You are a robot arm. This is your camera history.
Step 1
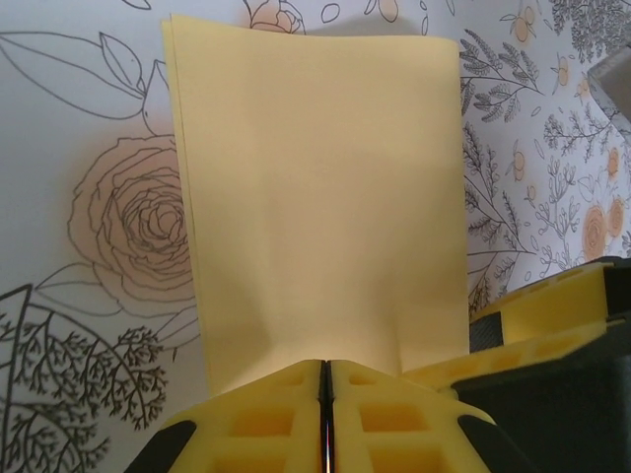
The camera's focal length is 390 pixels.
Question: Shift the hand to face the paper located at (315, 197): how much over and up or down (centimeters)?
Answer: 0.3 left, then 3.3 up

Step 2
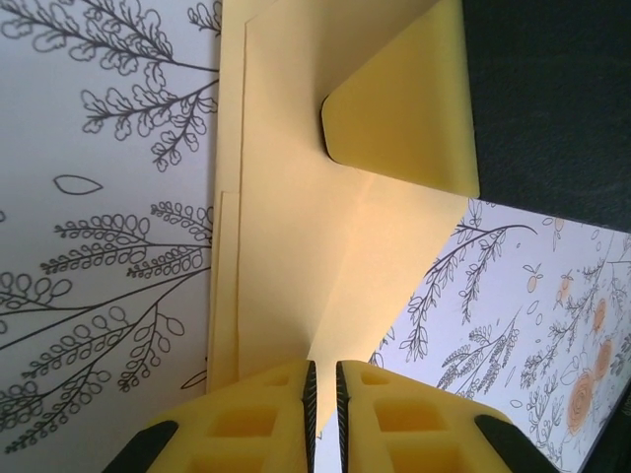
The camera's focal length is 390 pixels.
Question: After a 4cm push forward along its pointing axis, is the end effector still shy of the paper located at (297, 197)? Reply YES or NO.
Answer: NO

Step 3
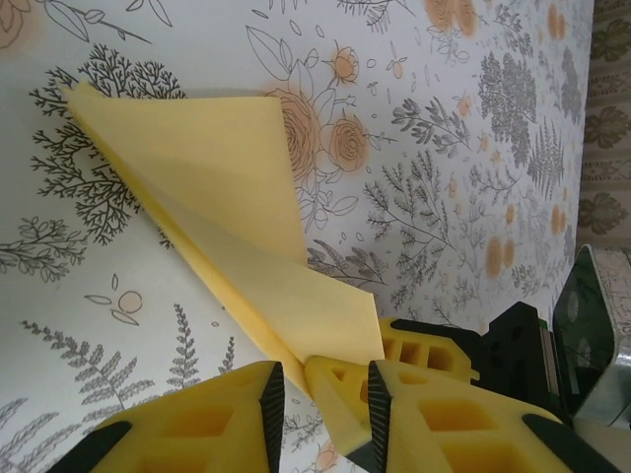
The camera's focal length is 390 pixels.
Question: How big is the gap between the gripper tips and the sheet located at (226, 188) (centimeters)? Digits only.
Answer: 8.0

